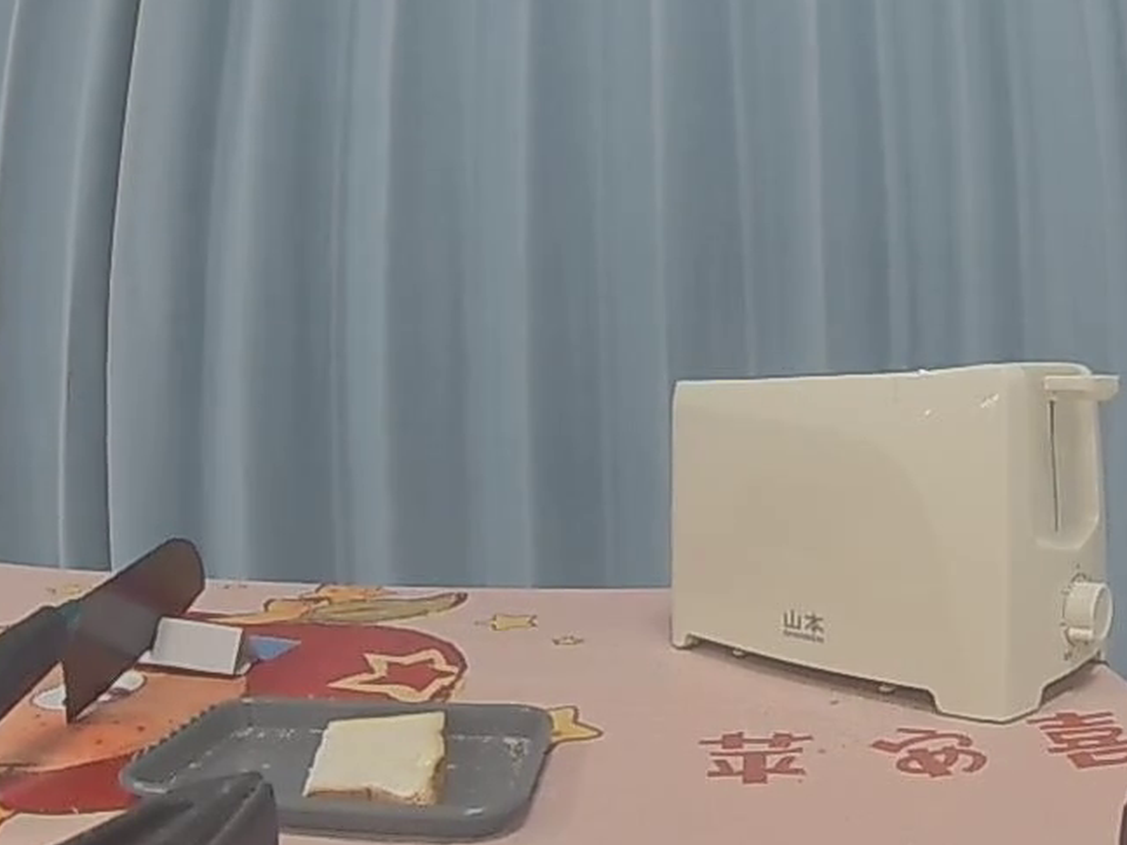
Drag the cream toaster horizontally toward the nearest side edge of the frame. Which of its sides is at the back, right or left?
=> left
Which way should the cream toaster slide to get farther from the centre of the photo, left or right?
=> right
